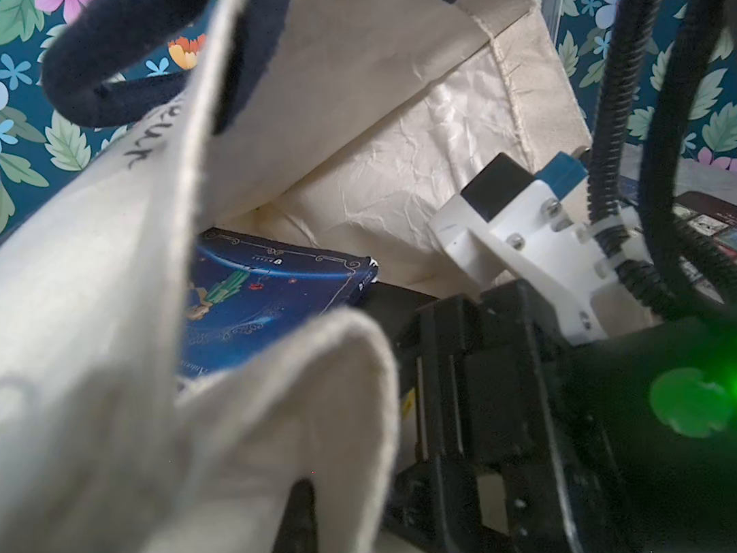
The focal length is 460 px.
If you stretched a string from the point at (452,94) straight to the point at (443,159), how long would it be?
~3.4 cm
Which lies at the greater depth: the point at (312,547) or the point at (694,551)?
The point at (694,551)
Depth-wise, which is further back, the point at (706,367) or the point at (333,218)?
The point at (333,218)
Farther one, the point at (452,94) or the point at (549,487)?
The point at (452,94)
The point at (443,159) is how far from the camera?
~26.7 cm
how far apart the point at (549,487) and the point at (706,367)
~4.4 cm
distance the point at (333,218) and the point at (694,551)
~23.3 cm
